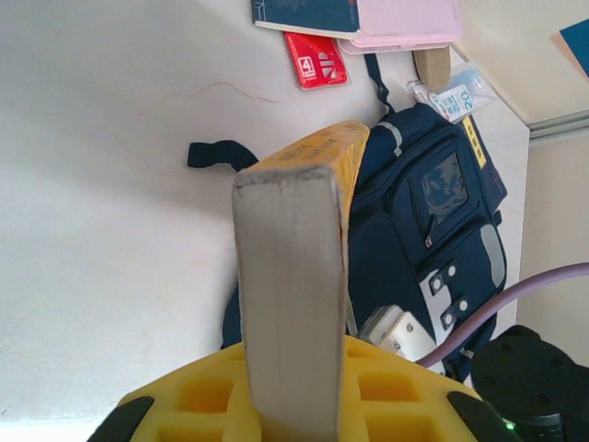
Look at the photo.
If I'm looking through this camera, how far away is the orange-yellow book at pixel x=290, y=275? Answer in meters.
Depth: 0.052 m.

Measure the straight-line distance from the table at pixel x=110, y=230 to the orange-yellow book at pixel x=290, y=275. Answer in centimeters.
Straight line: 28.6 cm.

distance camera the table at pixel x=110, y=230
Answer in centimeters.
Depth: 29.5 cm.

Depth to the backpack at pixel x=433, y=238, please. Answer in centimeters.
That's 45.6 cm.

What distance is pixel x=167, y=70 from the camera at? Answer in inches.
Roughly 13.0 in from the viewpoint.

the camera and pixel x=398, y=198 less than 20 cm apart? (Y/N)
N.

